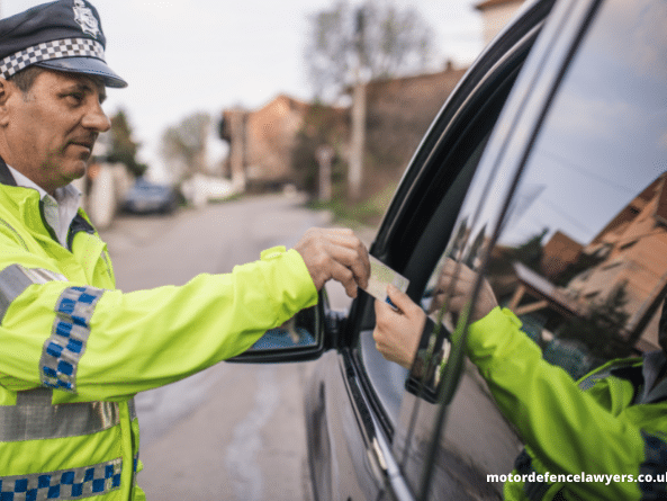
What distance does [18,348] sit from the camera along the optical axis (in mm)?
917

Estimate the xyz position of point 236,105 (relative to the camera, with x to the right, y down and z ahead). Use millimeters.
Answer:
(-9856, -14826, 49428)

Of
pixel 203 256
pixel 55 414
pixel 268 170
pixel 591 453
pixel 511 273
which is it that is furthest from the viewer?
pixel 268 170

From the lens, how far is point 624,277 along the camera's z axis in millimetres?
1580

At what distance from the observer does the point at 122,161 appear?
22.6 metres

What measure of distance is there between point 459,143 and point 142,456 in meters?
2.86

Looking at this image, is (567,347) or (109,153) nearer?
(567,347)

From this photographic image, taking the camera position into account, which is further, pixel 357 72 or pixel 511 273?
pixel 357 72

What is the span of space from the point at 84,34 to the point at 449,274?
115 cm

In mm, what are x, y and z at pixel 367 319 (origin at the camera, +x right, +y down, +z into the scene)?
(119, 241, 1690)

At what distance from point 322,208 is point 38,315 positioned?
25.7 metres

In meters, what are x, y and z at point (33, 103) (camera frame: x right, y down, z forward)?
(-0.78, -0.38, 1.27)

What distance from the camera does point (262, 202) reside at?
3599 cm

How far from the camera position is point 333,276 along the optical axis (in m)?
1.07

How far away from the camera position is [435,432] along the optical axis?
2.75 feet

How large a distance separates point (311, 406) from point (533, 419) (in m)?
1.24

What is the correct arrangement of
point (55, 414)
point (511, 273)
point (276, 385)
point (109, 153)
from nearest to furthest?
point (55, 414), point (511, 273), point (276, 385), point (109, 153)

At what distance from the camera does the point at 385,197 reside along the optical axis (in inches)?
769

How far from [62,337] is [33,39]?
0.80 metres

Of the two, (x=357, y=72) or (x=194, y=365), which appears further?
(x=357, y=72)

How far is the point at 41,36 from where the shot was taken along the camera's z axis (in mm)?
1240

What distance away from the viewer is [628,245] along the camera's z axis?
5.13ft

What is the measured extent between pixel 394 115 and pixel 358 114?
246 cm
